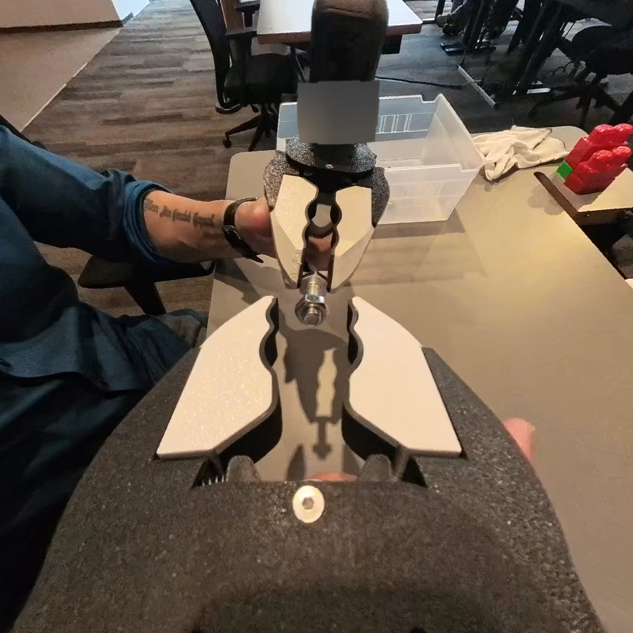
Operator: The nut at (311,313) and the black wristband at (232,231): which one is nearer to the camera? Tell me briefly.
Robot: The nut, by the look of it.
Operator: Can you tell if the spot at (25,78) is more than 700 centimeters away from the camera? True or false?
Robot: false
Operator: does the spot at (466,249) sit closer to the lens than the spot at (212,7) does
True or false?
Robot: true
Operator: Which object, the spot at (477,427) or the spot at (144,56), has more distance to the camera? Tell me briefly.
Robot: The spot at (144,56) sits farther back.
Operator: What's farther from the viewpoint: the spot at (75,150) or the spot at (623,301)? Tell me briefly.
Robot: Probably the spot at (75,150).
Operator: Not the pixel distance, the real one: how far is the nut at (311,313) from the black wristband at (232,231)? Tell me briefly.
Robot: About 21.1 centimeters, straight-line.
Operator: What's the as-the-crow-flies distance from the spot at (75,150) to the spot at (477,427)? Tell me briefly.
Robot: Close to 324.2 centimeters.
